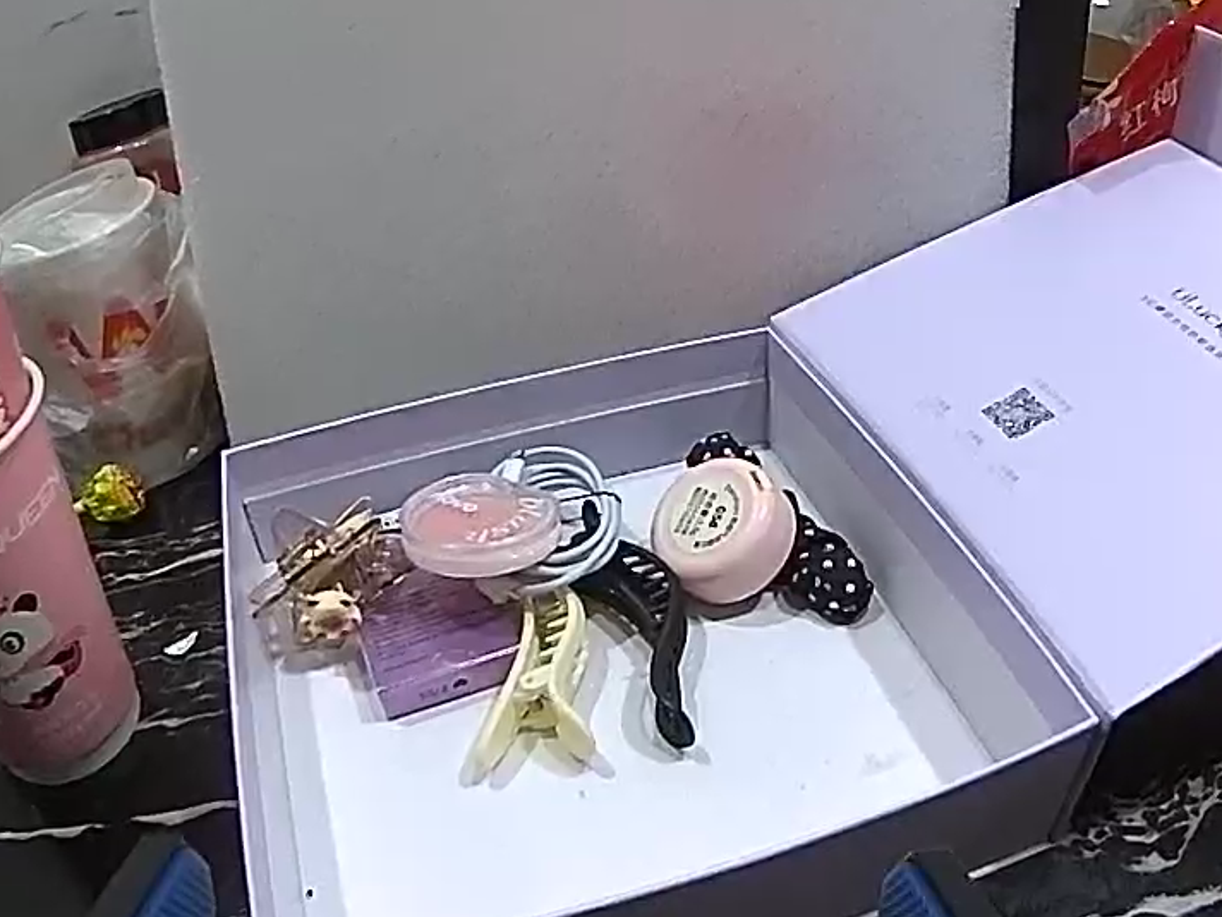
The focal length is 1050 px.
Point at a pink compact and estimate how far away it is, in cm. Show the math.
Location: (483, 514)
Edge pixels: (400, 528), (558, 528)
Span in pixels = 558 − 400 = 158 px
Physical span ≈ 5.2 cm
Distance = focal length × physical span ÷ span in pixels = 1050 × 5.2 ÷ 158 = 34.6 cm
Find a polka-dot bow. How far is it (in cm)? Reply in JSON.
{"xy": [826, 565], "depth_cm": 34.9}
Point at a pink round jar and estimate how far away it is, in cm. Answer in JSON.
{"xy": [723, 531], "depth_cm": 35.0}
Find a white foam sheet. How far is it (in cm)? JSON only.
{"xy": [594, 136], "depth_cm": 37.7}
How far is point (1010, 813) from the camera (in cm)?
26.0
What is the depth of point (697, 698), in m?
0.339
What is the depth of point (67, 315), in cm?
40.4
